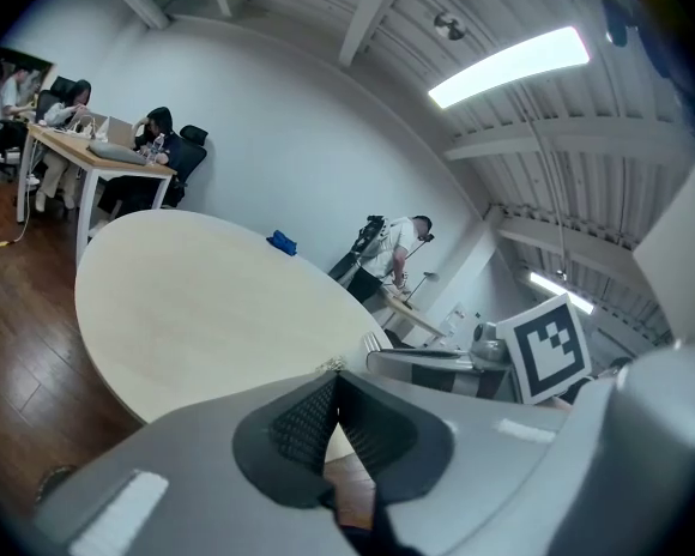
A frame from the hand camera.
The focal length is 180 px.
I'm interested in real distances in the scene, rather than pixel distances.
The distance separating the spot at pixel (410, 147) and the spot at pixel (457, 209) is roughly 3.5 feet.
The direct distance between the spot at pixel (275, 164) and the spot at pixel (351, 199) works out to 2.9 feet.
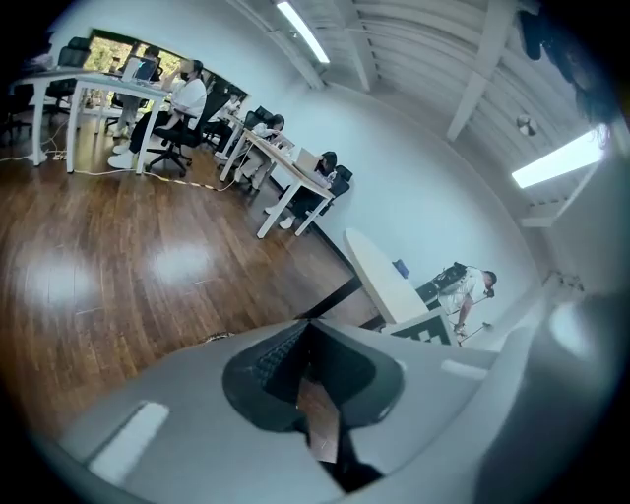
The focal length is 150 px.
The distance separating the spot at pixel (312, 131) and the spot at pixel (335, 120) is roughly 1.5 feet.
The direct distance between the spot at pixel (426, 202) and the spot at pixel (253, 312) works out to 7.8 feet.
